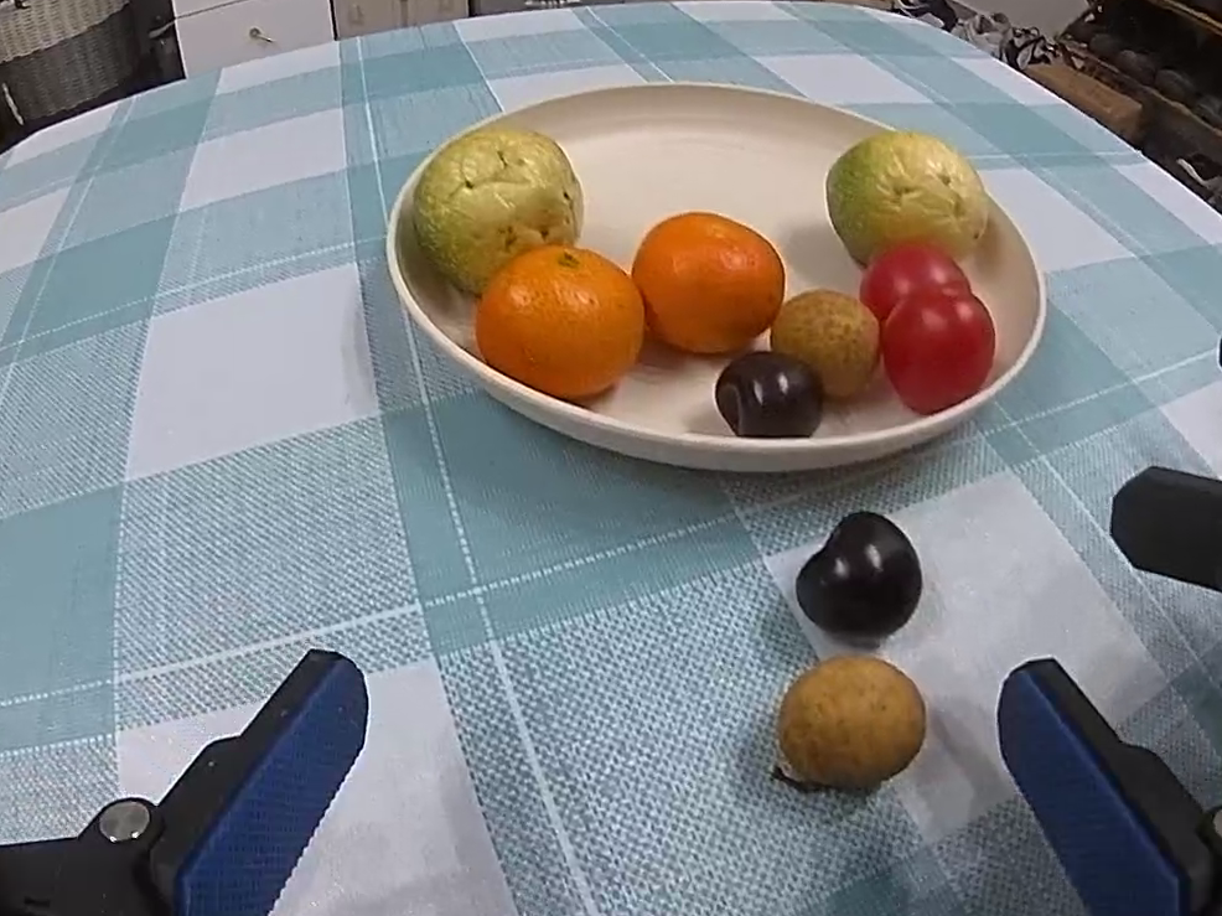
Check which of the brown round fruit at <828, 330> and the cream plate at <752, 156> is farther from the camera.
It would be the cream plate.
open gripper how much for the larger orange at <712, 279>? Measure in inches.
My estimate is 1.8 in.
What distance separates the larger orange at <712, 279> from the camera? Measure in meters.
The camera is 0.215 m from the larger orange at <712, 279>.
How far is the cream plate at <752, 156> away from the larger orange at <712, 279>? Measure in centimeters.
About 13.9 cm, straight-line.
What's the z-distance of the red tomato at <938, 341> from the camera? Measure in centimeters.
20.4 cm.
